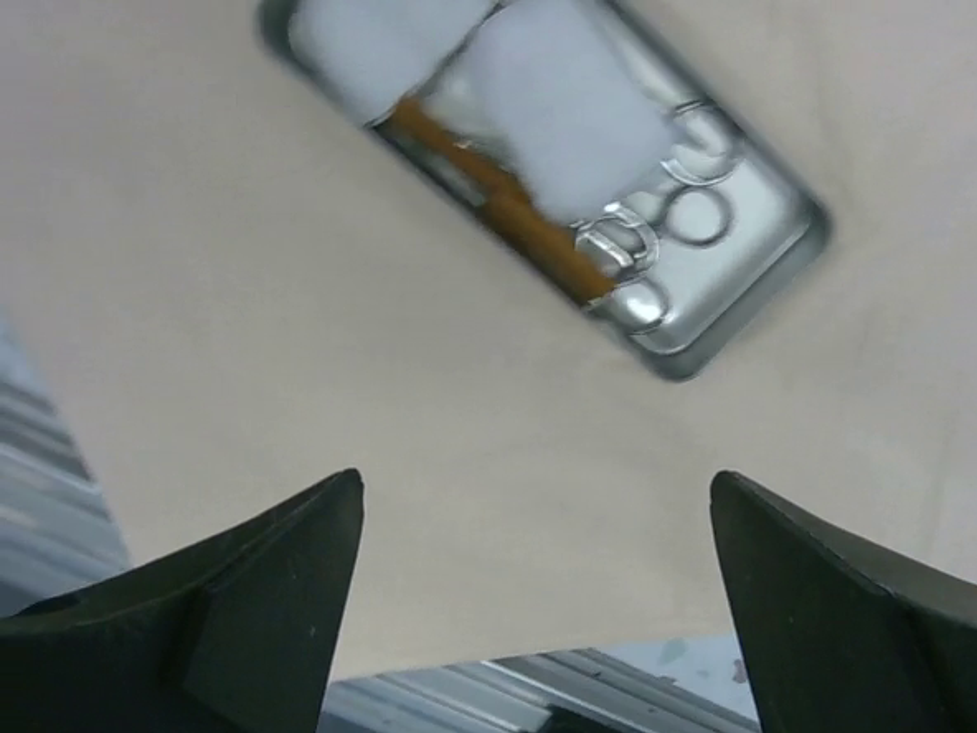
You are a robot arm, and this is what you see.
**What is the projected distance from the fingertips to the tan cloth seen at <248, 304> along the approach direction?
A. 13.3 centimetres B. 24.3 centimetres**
A

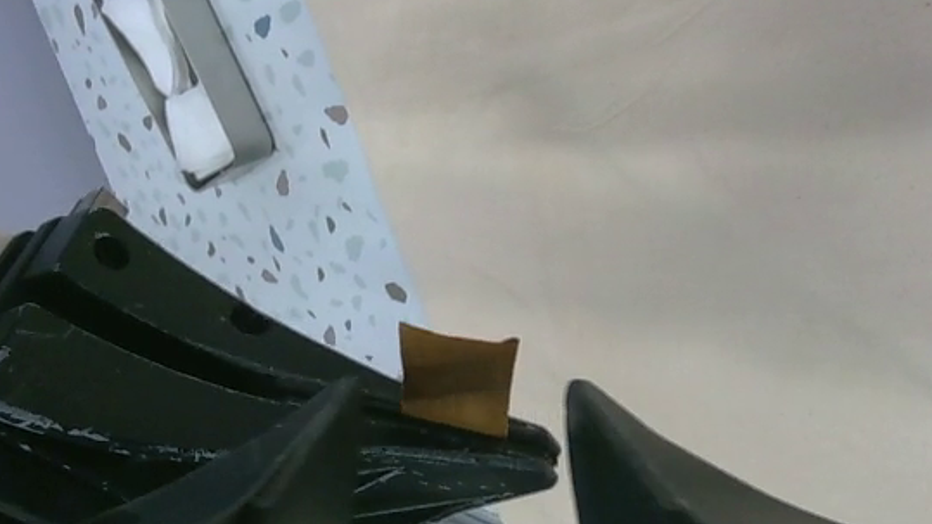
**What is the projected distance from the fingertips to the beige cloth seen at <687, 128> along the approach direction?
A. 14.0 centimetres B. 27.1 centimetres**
A

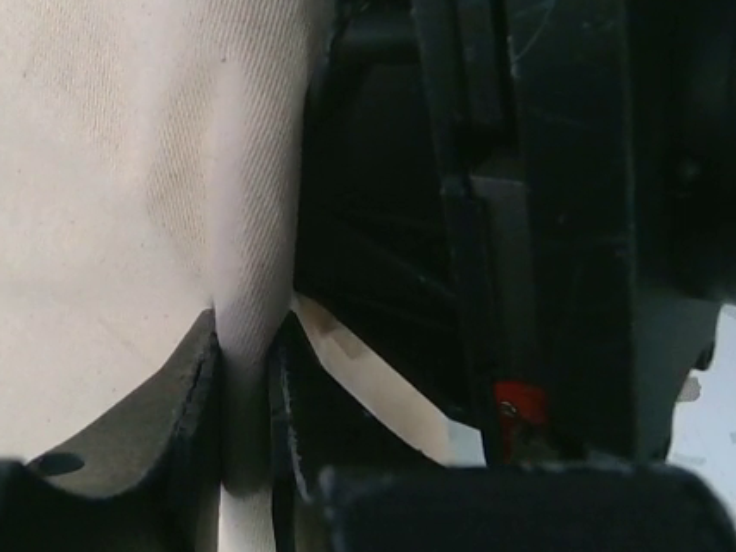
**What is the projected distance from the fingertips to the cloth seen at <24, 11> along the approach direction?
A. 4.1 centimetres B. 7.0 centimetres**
B

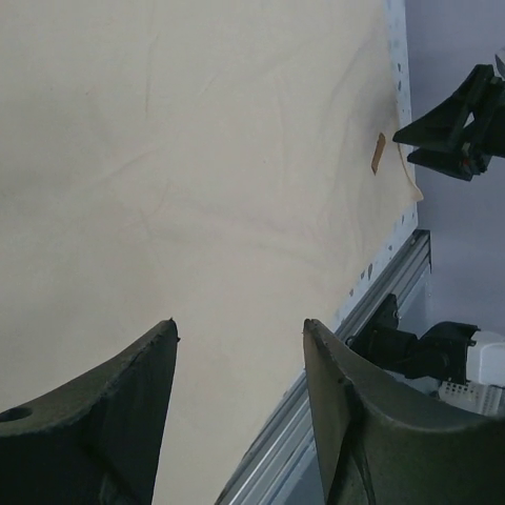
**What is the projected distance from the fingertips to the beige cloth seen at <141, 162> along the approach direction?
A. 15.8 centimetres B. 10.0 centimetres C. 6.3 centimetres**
A

